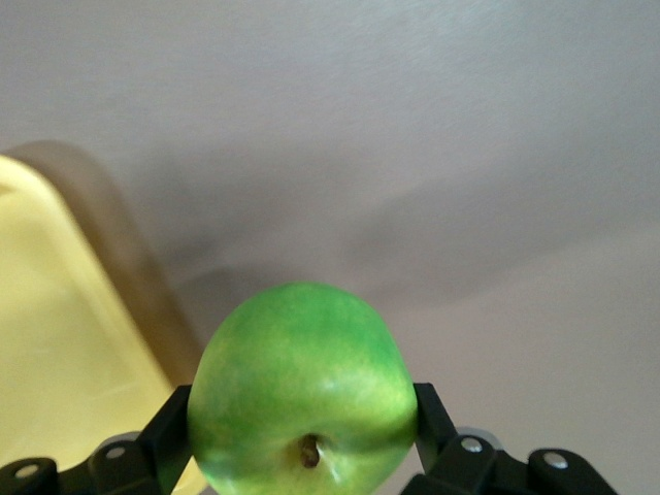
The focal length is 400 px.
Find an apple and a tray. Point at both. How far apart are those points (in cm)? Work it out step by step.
Apple: at (302, 387), depth ~ 11.4 cm
Tray: at (51, 340), depth ~ 26.9 cm
Gap in the image plane ~ 18.4 cm
Depth gap = 26.9 - 11.4 = 15.5 cm
Total distance = sqrt(gap in the image plane**2 + depth gap**2) = sqrt(18.4**2 + 15.5**2) = 24.1 cm
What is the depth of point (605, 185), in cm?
24.9
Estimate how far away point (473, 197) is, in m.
0.248
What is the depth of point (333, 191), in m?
0.243
